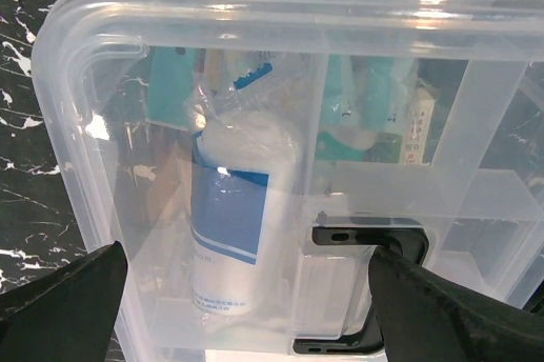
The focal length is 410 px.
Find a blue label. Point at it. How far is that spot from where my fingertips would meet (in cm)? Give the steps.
Where the fingertips would meet: at (245, 252), depth: about 14.9 cm
Blue label: at (228, 199), depth: about 12.9 cm
Ahead = object depth - fingertip depth = 12.9 - 14.9 = -2.0 cm
Right of the fingertips: about -0.5 cm
Down from the fingertips: about -1.9 cm
Straight-line distance = sqrt(ahead^2 + right^2 + down^2) = sqrt((-2.0)^2 + (-0.5)^2 + (-1.9)^2) = 2.8 cm
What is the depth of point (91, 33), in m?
0.10
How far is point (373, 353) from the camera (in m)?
0.18
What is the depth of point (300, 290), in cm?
15.8
